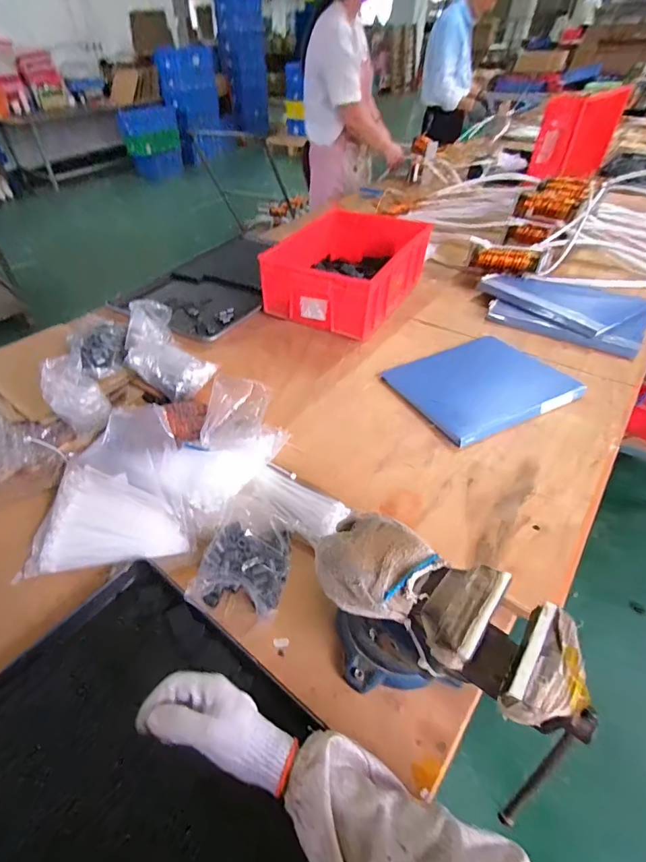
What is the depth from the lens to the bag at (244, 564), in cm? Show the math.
Opposite edges: (260, 500), (209, 613)
Actual size parallel to the image plane ~ 17.3 cm
Size in the image = sqrt((260 - 209)**2 + (613 - 500)**2) = 124 px
Focal length ~ 400 px
Depth = focal length * actual size / size in the image = 400 * 17.3 / 124 = 55.8 cm
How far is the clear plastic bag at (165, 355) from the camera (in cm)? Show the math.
Opposite edges: (129, 304), (198, 391)
Actual size parallel to the image plane ~ 23.9 cm
Size in the image = sqrt((198 - 129)**2 + (391 - 304)**2) = 111 px
Depth = focal length * actual size / size in the image = 400 * 23.9 / 111 = 86.1 cm
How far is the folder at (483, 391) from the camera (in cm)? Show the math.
Opposite edges: (381, 375), (585, 390)
Actual size parallel to the image plane ~ 40.9 cm
Size in the image = sqrt((585 - 381)**2 + (390 - 375)**2) = 205 px
Depth = focal length * actual size / size in the image = 400 * 40.9 / 205 = 79.8 cm
